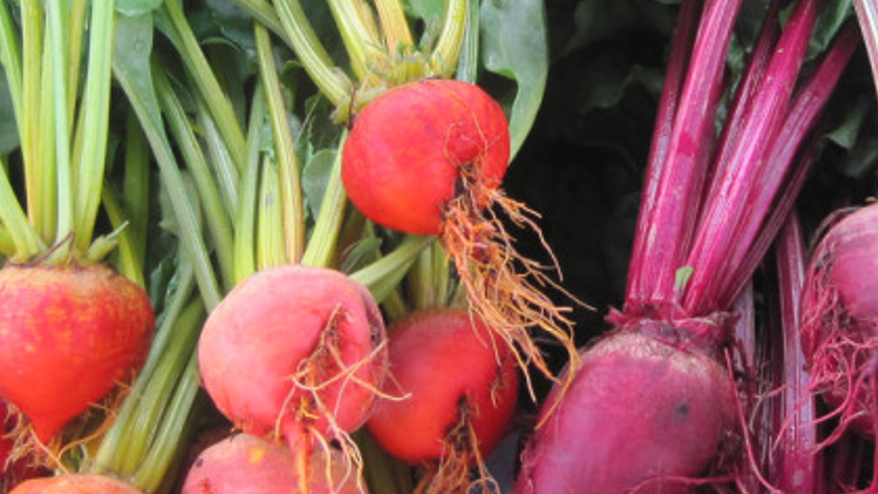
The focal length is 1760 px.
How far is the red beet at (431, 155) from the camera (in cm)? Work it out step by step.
Endpoints: (341, 157), (509, 155)
Actual size ≈ 5.3 cm
Size in the image = √((509 - 341)² + (157 - 155)²) = 168 px
Distance = focal length × actual size / size in the image = 1760 × 5.3 / 168 = 55.5 cm
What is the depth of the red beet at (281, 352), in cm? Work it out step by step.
Endpoints: (198, 352), (386, 352)
Actual size ≈ 5.6 cm
Size in the image = 386 - 198 = 188 px
Distance = focal length × actual size / size in the image = 1760 × 5.6 / 188 = 52.4 cm
